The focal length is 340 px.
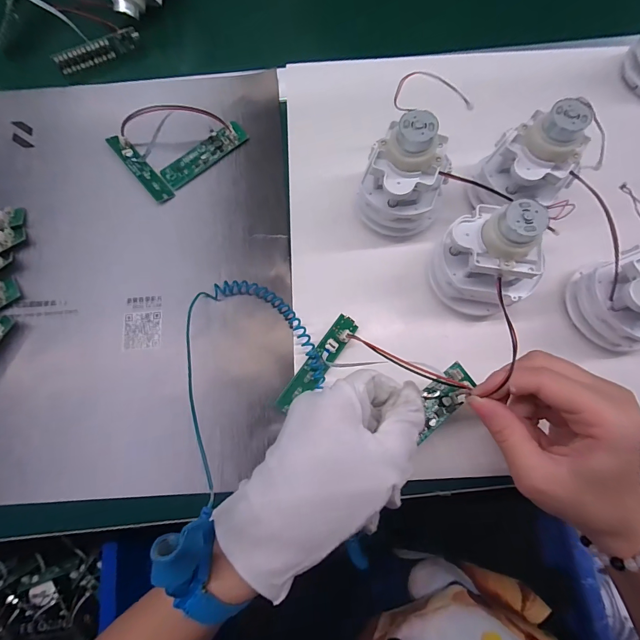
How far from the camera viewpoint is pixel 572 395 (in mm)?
169

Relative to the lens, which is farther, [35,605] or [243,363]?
[35,605]

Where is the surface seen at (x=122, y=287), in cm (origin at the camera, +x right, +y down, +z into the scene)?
(-16.1, -2.7, 27.5)

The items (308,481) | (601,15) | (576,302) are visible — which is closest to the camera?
(308,481)

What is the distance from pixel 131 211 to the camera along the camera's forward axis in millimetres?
290

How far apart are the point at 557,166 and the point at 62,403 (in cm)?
38.8

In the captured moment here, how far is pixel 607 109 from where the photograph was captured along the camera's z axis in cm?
32.2

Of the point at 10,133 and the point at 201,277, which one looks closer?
the point at 201,277

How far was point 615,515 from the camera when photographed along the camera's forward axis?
16.1 centimetres

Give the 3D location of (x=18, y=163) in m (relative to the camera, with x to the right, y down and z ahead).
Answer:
(-0.273, -0.142, 0.307)

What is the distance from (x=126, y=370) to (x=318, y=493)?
18.4 centimetres

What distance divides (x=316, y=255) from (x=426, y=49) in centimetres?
93.7

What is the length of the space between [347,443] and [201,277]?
7.15 inches

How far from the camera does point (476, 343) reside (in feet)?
0.833

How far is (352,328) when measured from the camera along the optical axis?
0.255 m

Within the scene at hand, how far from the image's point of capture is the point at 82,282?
278 millimetres

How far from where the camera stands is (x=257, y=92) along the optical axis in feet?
1.063

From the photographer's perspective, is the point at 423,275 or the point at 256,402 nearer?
the point at 256,402

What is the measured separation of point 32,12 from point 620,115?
0.591 metres

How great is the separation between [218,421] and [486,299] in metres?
0.211

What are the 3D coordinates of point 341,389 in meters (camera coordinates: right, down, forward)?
(0.012, 0.037, 0.181)

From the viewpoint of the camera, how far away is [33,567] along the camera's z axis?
490 millimetres

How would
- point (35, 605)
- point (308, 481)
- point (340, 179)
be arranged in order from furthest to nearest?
point (35, 605) → point (340, 179) → point (308, 481)
